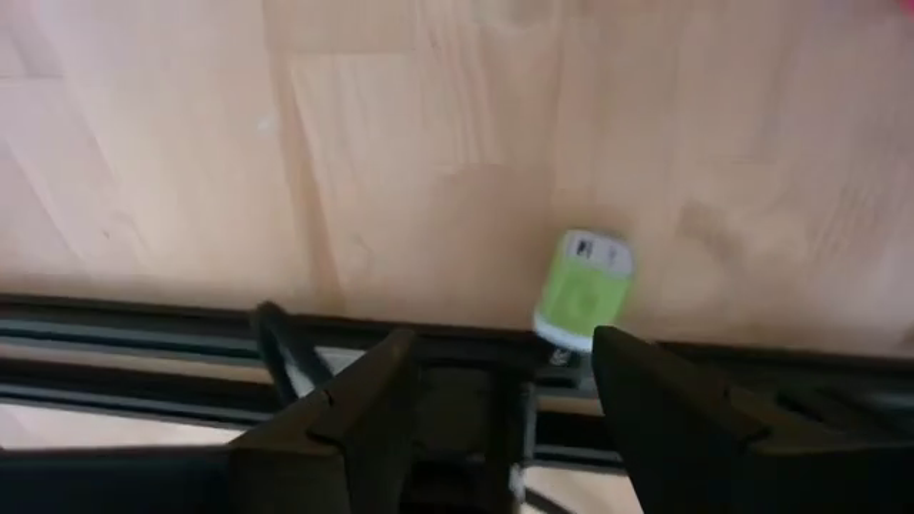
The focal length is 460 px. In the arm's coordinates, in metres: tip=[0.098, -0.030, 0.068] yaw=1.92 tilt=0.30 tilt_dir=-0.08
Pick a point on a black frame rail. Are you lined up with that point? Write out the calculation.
Black frame rail: pixel (170, 321)
Going straight down, the gripper lands at: (515, 185)
Gap right in the picture: about -0.172 m
Gap up in the picture: about -0.084 m
Picture right, in the arm's axes = (cos(yaw), sin(yaw)) = (cos(1.92), sin(1.92)) = (-0.342, 0.940)
Picture up, in the arm's axes = (-sin(yaw), cos(yaw)) = (-0.940, -0.342)
Move = gap right * picture right + gap up * picture up = -0.172 * (-0.342, 0.940) + (-0.084) * (-0.940, -0.342) = (0.138, -0.133) m
Target = tip + move = (0.098, -0.030) + (0.138, -0.133) = (0.236, -0.163) m
Length of the move = sqrt(0.138^2 + (-0.133)^2) = 0.192 m
Lined up (within 0.02 m)? 0.192 >= 0.02, so no
